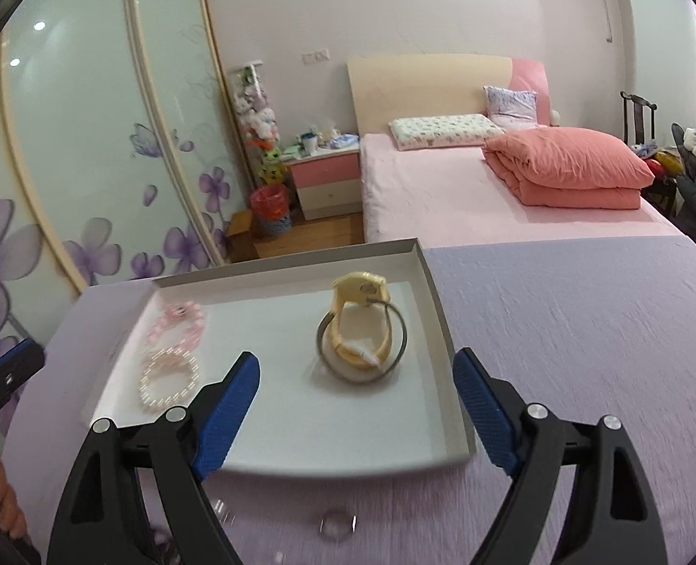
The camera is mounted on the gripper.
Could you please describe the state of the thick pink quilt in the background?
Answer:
Folded up
How far back from the lens is the spot at pixel (357, 284) in m? Answer in JSON.
Answer:
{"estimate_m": 0.24}
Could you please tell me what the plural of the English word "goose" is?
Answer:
The plural of "goose" is "geese".
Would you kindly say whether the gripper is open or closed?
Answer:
The gripper is open, with its jaws well apart.
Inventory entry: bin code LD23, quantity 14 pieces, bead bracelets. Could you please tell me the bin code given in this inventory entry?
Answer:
LD23
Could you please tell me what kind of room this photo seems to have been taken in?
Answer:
It appears to have been taken in a bedroom.
